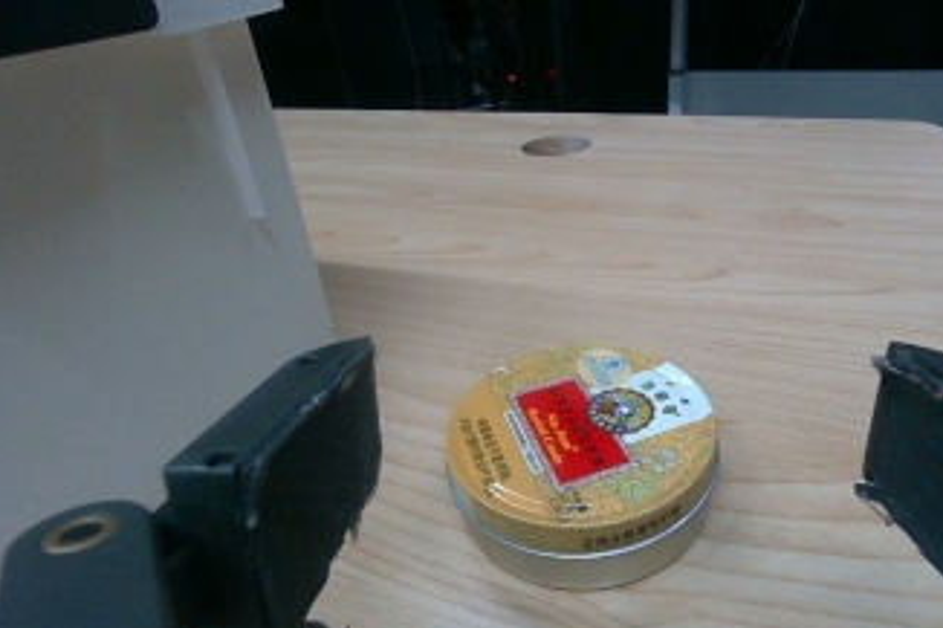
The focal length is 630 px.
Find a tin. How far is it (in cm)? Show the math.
Location: (579, 461)
Edge pixels: (449, 467), (715, 467)
Span in the image = 715 - 449 = 266 px
Physical span ~ 6.5 cm
Depth = focal length * physical span / span in the image = 630 * 6.5 / 266 = 15.4 cm
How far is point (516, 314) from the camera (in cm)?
26.1
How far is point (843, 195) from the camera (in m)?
0.339
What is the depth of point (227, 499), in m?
0.063
